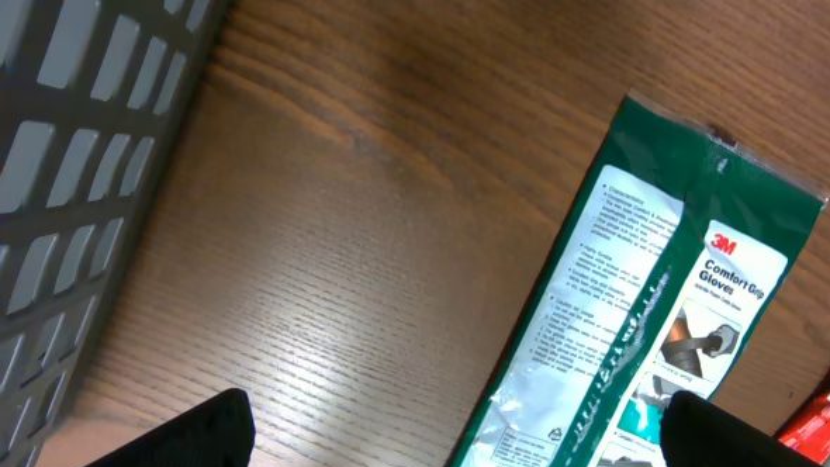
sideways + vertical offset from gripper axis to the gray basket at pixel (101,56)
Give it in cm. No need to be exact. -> Left by 10 cm, up by 7 cm.
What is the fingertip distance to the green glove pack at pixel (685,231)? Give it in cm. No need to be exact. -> 21 cm.
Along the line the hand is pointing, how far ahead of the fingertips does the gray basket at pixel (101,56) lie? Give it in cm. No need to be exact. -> 8 cm.
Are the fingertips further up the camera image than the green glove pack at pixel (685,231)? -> No.
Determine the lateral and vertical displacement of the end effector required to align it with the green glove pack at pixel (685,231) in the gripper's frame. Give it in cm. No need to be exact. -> Right by 13 cm, down by 3 cm.
